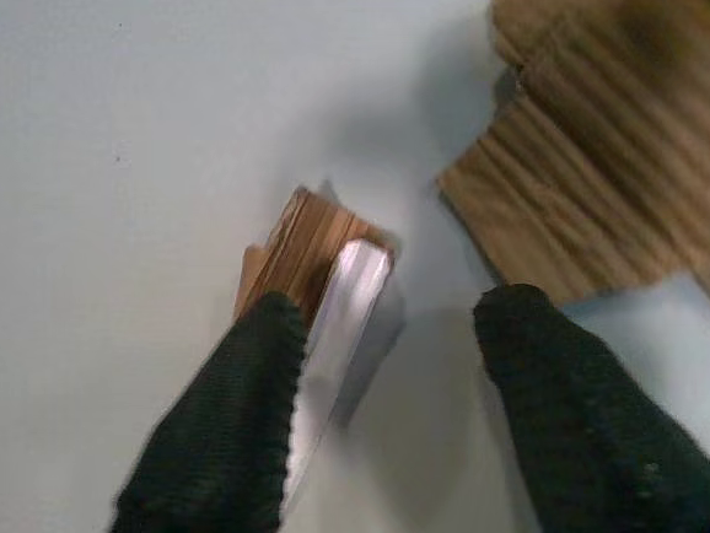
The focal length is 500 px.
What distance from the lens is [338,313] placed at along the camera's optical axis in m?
0.12

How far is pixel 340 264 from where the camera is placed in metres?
0.12

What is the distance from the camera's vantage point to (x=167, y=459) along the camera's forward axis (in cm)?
6.0

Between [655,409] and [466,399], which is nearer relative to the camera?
[655,409]

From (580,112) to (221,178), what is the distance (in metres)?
0.10

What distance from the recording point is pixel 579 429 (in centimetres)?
6.2

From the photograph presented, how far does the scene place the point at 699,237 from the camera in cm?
9.2

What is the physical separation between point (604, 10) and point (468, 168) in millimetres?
42

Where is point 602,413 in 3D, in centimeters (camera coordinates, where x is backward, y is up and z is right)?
(-6.2, -1.8, 3.1)

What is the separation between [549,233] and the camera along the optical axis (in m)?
0.11

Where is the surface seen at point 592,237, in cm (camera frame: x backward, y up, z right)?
(-10.4, 0.6, 4.9)

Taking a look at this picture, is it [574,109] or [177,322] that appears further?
[177,322]

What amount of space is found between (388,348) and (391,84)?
0.228 ft

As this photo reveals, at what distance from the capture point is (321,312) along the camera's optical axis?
0.12 metres

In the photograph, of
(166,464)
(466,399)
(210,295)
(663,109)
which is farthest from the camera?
(210,295)

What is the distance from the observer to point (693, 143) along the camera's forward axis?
0.09m

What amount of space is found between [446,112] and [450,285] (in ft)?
0.15

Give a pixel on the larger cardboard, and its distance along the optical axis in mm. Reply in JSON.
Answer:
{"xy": [606, 167], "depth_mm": 100}
